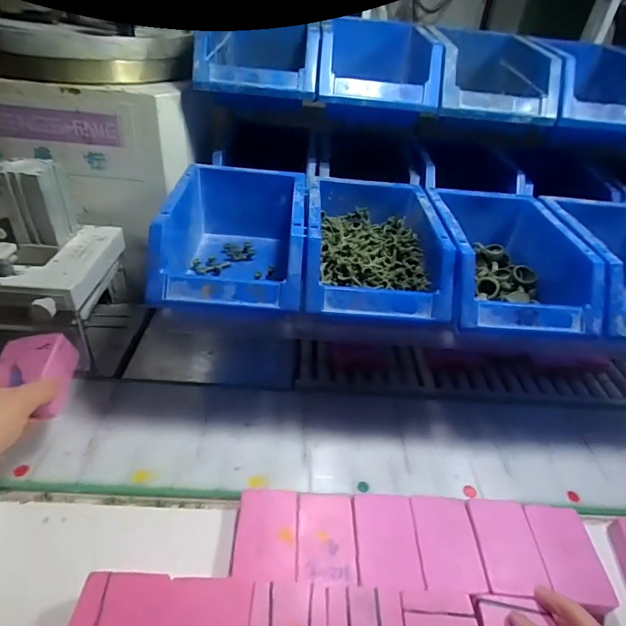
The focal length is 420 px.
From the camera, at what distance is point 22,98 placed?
1.369 feet

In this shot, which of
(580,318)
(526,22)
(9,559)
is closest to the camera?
(9,559)

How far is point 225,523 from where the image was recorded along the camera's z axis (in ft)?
1.102

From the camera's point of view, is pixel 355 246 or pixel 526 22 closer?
pixel 355 246

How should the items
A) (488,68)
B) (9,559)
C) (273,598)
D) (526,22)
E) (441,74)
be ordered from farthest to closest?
(526,22) → (488,68) → (441,74) → (9,559) → (273,598)

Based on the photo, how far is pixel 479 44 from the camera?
1.751ft

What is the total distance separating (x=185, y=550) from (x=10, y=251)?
340 mm

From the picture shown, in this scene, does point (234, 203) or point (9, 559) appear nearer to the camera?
point (9, 559)

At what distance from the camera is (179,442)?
0.383 metres

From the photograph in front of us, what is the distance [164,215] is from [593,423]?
46.8cm

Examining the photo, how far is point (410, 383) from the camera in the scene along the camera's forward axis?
48.1cm

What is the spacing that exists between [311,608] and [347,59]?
0.627 meters

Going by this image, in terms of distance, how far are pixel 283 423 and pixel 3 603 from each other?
23.8 centimetres

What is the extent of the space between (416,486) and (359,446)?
60mm

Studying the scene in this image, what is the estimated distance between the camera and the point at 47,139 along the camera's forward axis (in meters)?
0.445

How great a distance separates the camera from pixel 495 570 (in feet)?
1.007

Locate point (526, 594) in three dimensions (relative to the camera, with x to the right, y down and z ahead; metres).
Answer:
(0.148, 0.195, 0.291)

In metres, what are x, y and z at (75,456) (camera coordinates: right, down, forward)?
(-0.203, 0.123, 0.360)

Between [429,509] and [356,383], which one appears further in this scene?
[356,383]

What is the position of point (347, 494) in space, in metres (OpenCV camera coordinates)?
(0.029, 0.151, 0.349)

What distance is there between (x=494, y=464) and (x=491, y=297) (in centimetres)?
15.8

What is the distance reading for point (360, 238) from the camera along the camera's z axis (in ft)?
1.369

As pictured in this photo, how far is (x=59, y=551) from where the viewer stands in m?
0.312
